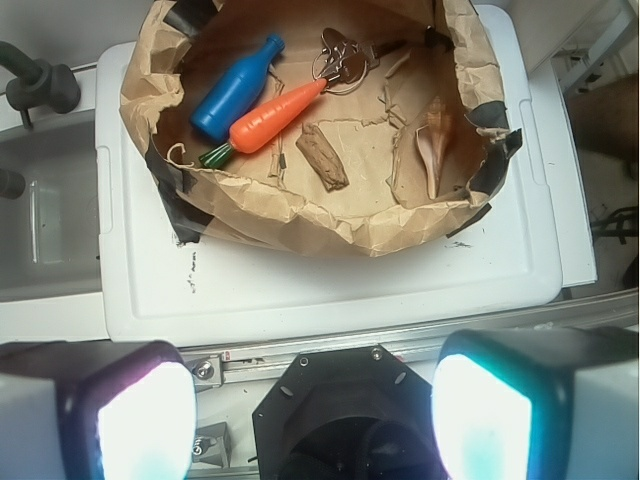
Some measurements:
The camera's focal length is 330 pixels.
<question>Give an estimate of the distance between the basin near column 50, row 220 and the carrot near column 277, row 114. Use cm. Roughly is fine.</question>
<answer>24</answer>
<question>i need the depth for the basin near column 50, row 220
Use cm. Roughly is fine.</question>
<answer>30</answer>
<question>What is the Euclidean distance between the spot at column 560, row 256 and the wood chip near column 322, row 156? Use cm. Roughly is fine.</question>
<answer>24</answer>
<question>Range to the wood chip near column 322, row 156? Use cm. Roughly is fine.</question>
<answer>29</answer>
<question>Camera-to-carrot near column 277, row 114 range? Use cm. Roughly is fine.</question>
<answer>28</answer>
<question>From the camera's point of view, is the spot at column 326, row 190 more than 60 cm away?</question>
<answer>Nope</answer>
